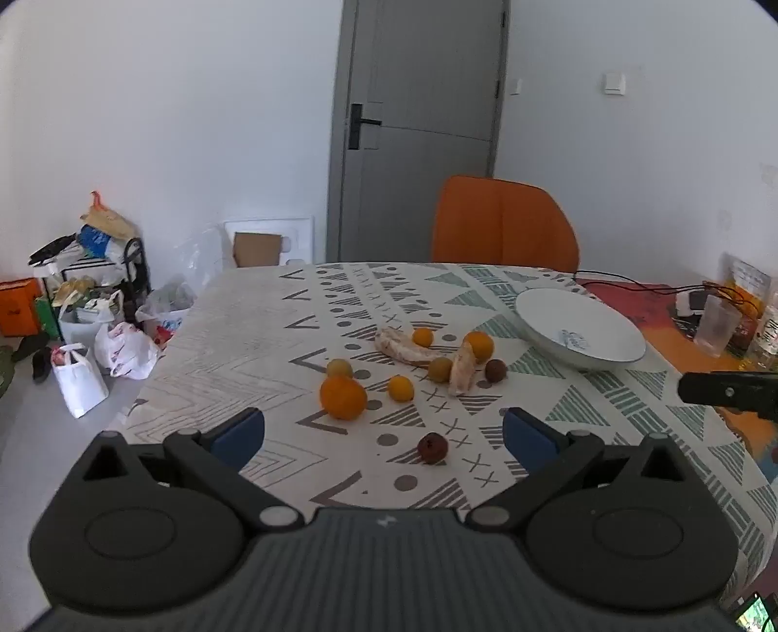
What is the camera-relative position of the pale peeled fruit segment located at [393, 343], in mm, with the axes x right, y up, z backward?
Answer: (7, -20, -395)
